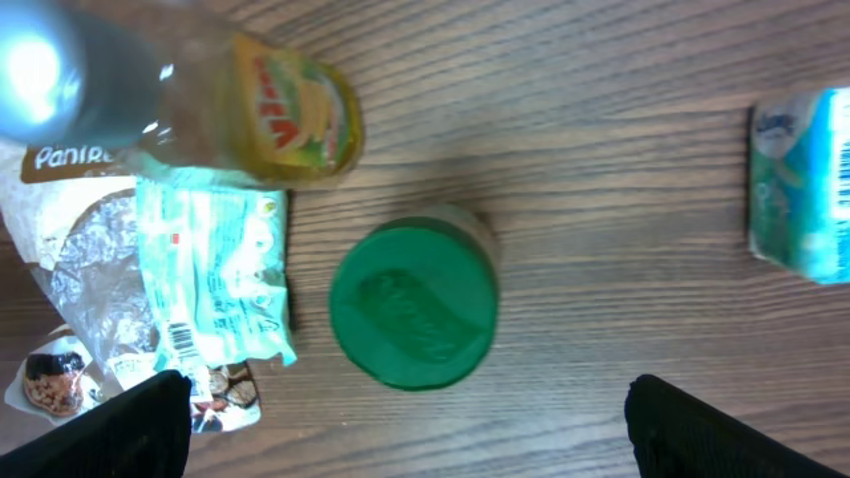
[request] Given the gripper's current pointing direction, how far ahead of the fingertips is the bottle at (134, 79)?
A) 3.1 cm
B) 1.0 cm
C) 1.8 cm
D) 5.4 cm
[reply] A
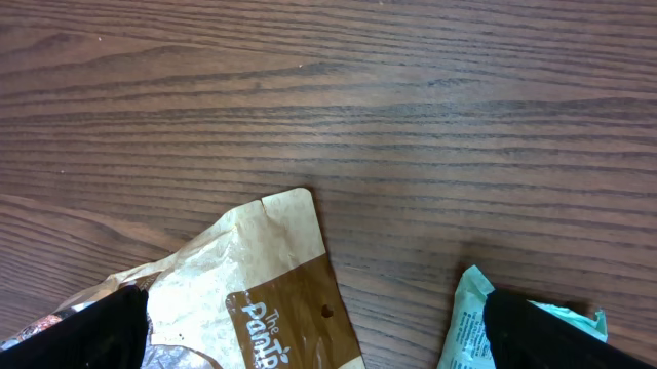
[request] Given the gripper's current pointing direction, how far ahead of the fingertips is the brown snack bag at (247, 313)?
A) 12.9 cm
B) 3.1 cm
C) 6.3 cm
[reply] C
